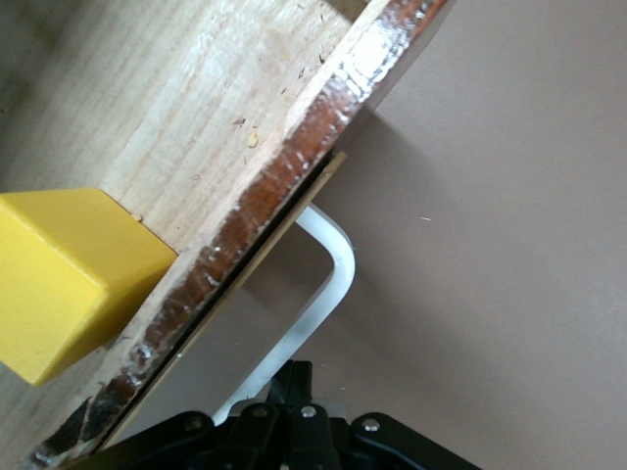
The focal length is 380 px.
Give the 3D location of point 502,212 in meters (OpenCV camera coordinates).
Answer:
(0.132, -0.019, 0.269)

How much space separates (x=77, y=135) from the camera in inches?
7.03

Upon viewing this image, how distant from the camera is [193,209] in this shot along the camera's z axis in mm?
176

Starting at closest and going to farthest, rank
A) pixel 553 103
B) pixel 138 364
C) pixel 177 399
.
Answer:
pixel 138 364, pixel 553 103, pixel 177 399

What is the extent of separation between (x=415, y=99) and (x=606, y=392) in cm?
26.1

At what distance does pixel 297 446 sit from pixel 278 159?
7.2 cm

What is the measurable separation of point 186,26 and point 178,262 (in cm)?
11.5

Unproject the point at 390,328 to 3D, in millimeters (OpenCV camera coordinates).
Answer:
(57, 69, 294)

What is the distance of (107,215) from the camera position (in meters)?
0.164

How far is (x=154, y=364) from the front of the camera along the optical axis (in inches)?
4.43

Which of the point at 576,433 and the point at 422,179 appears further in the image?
the point at 576,433

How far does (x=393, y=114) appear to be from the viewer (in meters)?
0.265

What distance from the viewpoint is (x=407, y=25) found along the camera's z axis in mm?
86

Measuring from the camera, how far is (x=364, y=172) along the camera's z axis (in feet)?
0.900

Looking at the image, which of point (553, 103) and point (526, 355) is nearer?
point (553, 103)

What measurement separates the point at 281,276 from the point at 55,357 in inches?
6.96

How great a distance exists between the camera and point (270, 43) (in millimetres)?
160
